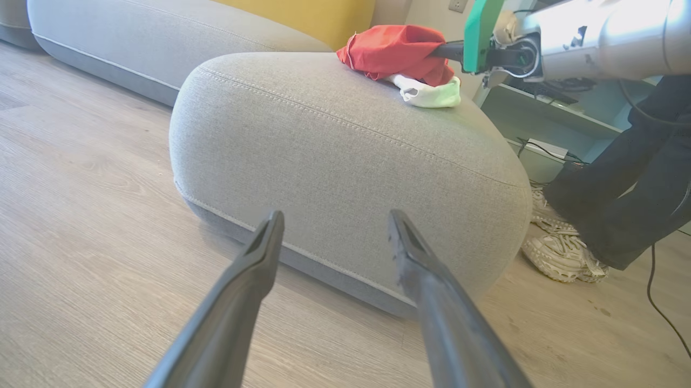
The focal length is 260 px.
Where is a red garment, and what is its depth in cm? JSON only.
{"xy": [385, 52], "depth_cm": 41.2}
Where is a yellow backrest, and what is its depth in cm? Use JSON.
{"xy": [330, 19], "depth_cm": 115.9}
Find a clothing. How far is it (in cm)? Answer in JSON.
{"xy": [620, 221], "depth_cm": 68.0}
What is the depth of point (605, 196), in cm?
82.9
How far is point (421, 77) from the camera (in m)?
0.422
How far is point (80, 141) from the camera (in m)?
0.688
